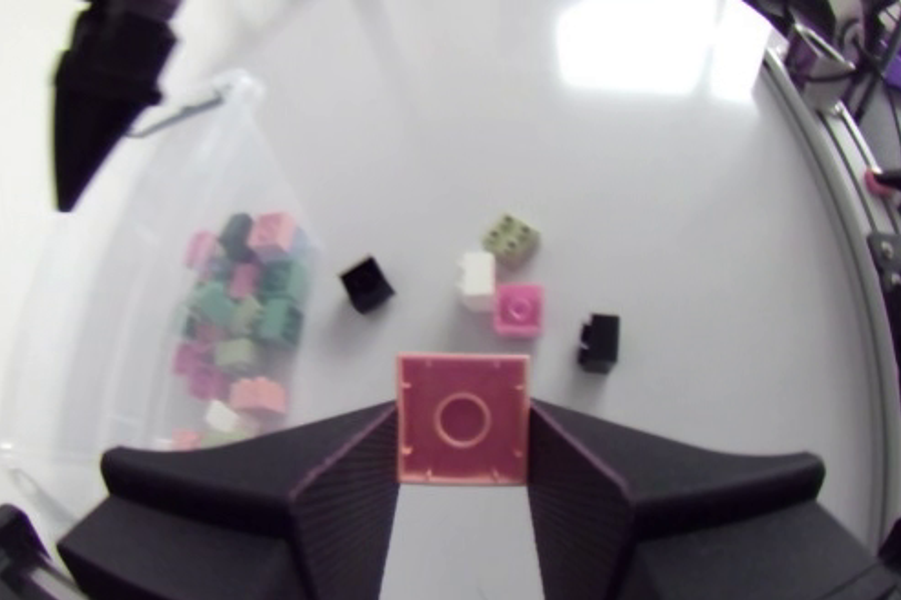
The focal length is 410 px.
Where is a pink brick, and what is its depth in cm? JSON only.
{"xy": [518, 295], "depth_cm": 27.9}
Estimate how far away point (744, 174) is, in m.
0.307
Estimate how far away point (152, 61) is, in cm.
8.8
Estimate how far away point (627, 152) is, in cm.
33.7
